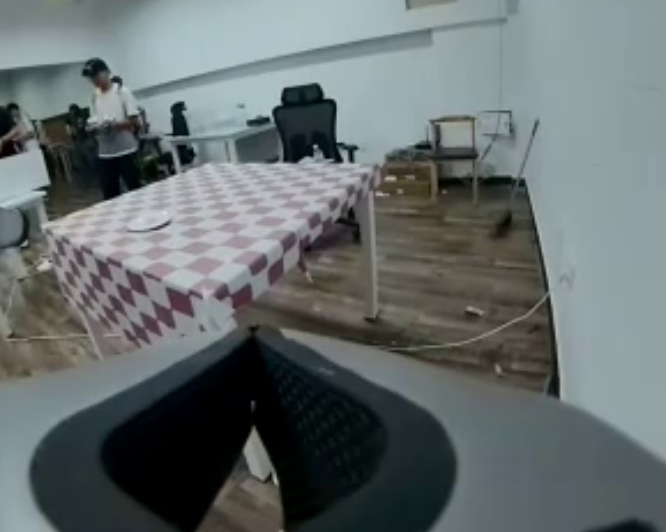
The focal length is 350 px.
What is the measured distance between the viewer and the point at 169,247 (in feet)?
2.840

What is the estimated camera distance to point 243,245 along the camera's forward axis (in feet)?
2.807

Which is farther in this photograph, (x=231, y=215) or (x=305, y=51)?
(x=305, y=51)

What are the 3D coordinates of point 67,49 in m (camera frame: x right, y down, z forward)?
(-3.860, -3.010, 3.454)

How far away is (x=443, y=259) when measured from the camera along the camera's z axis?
2154 mm

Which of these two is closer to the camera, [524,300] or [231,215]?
[231,215]

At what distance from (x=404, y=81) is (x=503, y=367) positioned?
2608 mm

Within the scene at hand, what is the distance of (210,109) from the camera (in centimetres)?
356.2

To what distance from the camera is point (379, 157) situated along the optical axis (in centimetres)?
346.2

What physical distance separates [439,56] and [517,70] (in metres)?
0.689

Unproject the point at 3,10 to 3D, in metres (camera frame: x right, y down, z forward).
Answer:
(-4.275, -3.108, 2.407)

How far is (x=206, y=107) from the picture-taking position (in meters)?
3.985

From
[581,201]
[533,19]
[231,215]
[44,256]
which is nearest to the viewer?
[231,215]

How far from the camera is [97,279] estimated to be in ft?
3.071

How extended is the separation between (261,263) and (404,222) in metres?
2.026

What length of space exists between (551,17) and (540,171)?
1.001 metres

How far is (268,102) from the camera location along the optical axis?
3610 millimetres

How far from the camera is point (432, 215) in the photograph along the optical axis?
2712 millimetres

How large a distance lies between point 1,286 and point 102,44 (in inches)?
168.34

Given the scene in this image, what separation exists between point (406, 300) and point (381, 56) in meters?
2.360

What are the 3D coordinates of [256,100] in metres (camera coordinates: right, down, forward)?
(-0.852, -1.910, 3.654)

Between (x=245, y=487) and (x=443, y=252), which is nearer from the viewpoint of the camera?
(x=245, y=487)

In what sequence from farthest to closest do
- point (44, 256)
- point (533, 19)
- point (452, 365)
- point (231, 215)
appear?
point (44, 256), point (533, 19), point (452, 365), point (231, 215)
